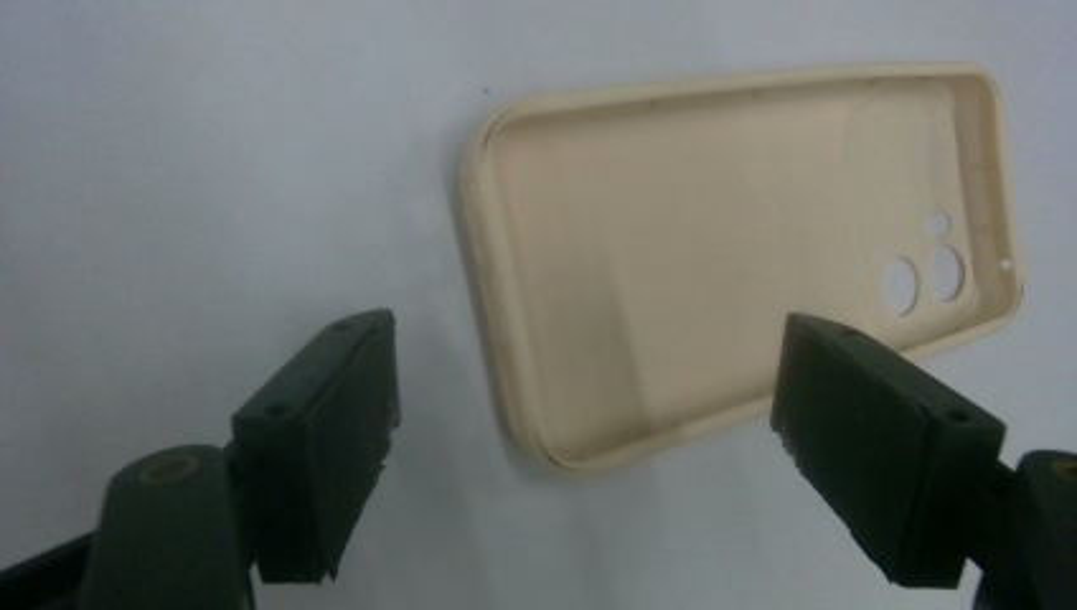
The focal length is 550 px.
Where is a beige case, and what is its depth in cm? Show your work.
Pixel: (694, 209)
Opposite edges: (722, 79), (764, 407)
Size in pixels = √((764 − 722)² + (407 − 79)²) = 331 px
Actual size ≈ 8.7 cm
Depth = focal length × actual size / size in pixels = 550 × 8.7 / 331 = 14.5 cm
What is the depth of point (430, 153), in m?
0.117
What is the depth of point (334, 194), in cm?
11.0
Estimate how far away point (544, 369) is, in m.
0.128
